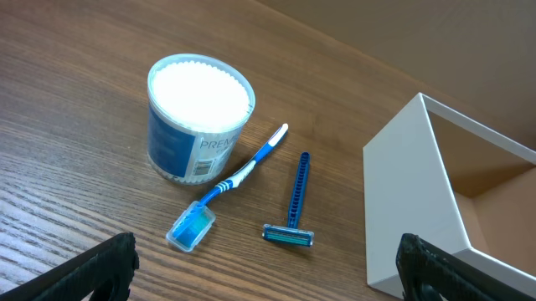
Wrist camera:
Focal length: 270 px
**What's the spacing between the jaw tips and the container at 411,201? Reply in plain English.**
The fingertips are 7.6 in from the container at 411,201.

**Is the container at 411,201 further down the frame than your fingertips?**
No.

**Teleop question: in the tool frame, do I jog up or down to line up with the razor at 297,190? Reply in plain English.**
In gripper coordinates, pointing straight at the razor at 297,190 requires the gripper to move down.

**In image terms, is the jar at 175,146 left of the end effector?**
yes

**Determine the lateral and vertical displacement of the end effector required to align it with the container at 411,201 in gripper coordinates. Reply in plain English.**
The alignment correction needed for the container at 411,201 in the end effector's frame is 5.0 in to the right and 2.9 in down.

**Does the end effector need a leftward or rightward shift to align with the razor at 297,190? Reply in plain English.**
right

